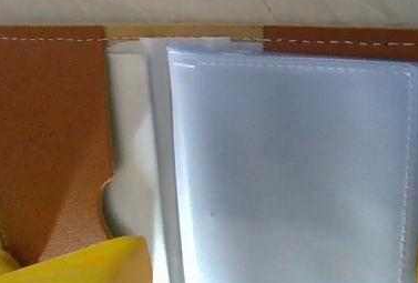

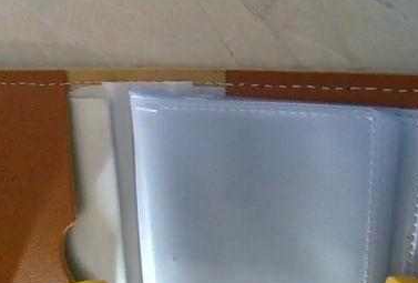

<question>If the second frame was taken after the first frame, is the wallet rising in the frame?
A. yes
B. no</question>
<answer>B.</answer>
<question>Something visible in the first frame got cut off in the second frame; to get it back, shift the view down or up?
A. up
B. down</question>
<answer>B.</answer>
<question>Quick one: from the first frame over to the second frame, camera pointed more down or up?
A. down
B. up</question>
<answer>B.</answer>
